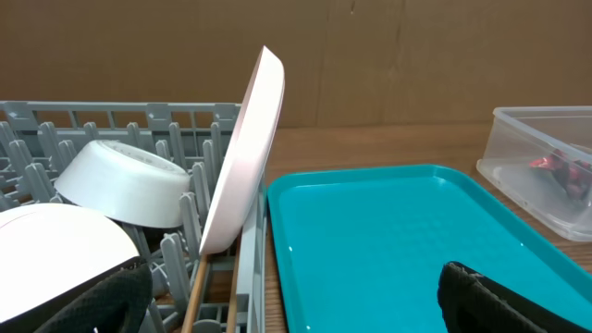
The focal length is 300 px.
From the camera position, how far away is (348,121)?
64.8 cm

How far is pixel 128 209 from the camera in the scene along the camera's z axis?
0.801ft

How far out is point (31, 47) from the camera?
0.490 metres

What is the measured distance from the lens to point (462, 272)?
0.084 meters

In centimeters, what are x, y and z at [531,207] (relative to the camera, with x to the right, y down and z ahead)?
(32.4, 5.6, 41.2)

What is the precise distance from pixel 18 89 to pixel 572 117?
93.6cm

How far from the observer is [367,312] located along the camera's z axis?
0.887 ft

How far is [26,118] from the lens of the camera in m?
0.388

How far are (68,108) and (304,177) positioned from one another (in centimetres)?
33.0

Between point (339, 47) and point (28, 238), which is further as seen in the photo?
point (339, 47)

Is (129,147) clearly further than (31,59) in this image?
No

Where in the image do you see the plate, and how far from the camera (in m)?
[245, 149], 0.189 m

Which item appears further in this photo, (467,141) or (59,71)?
(467,141)

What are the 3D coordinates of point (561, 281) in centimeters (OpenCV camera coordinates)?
(27.3, 11.8, 30.8)

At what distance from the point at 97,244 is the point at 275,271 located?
0.541 ft

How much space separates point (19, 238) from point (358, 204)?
13.30 inches

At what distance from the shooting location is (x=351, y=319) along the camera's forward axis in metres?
0.263

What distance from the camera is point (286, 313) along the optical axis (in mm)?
251
